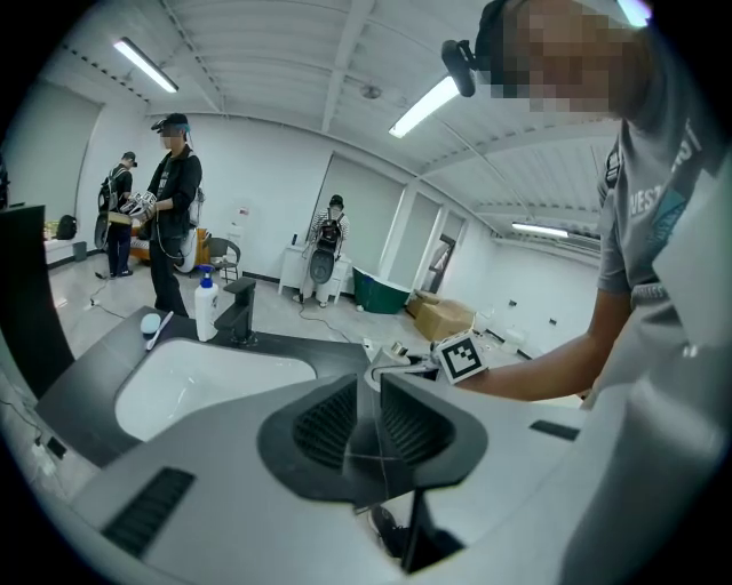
sensor-to-spot at 345,303 distance	10 ft.
less depth (the spot at 515,192 vs the spot at 243,327)	The spot at 243,327.
which nearer the spot at 483,253 vs the spot at 341,137	The spot at 341,137.
the spot at 288,150 vs the spot at 506,323 farther	The spot at 506,323.
estimated 3D distance, the spot at 345,303 to the spot at 243,327	8 ft.
spatial distance the spot at 483,253 to the spot at 515,192	8 ft.
